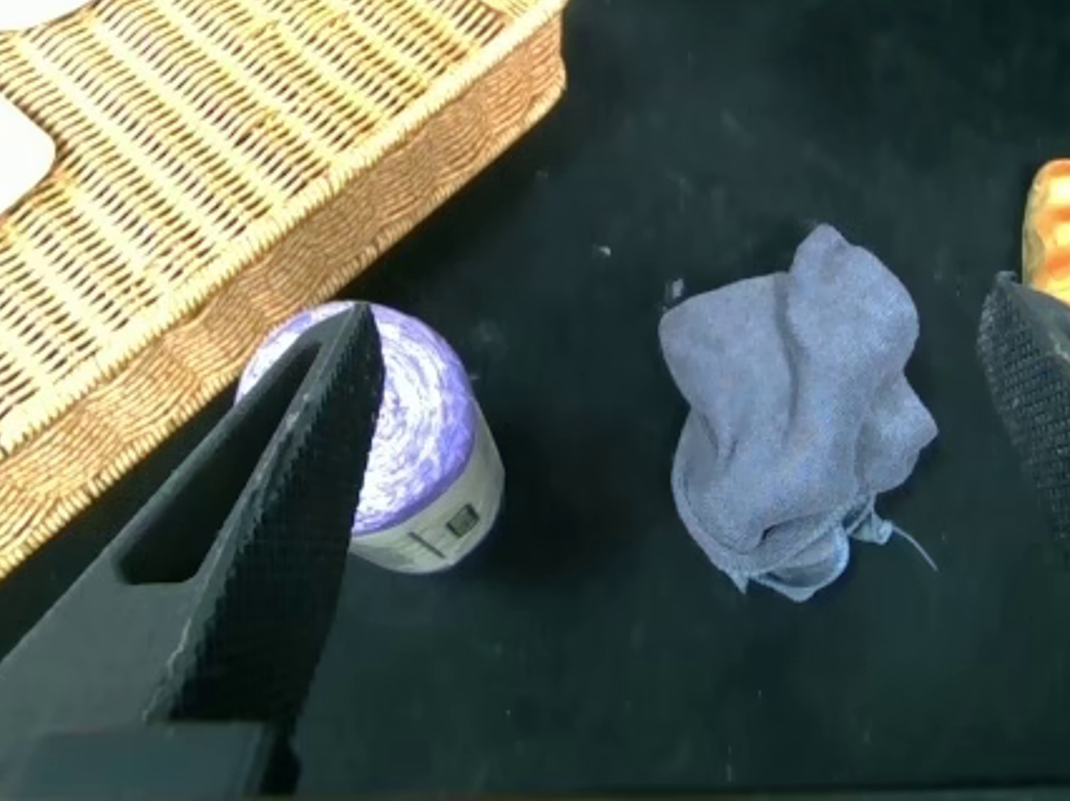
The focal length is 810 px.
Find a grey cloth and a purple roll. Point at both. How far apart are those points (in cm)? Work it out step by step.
Grey cloth: at (789, 345), depth ≈ 29.0 cm
Purple roll: at (433, 478), depth ≈ 20.7 cm
Difference across the image ≈ 11.4 cm
Depth difference = 29.0 − 20.7 = 8.3 cm
Straight-line distance = √(difference across the image² + depth difference²) = √(11.4² + 8.3²) = 14.1 cm
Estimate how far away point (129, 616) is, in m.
0.07
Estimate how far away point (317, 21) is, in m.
0.37
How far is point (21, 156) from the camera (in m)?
0.34
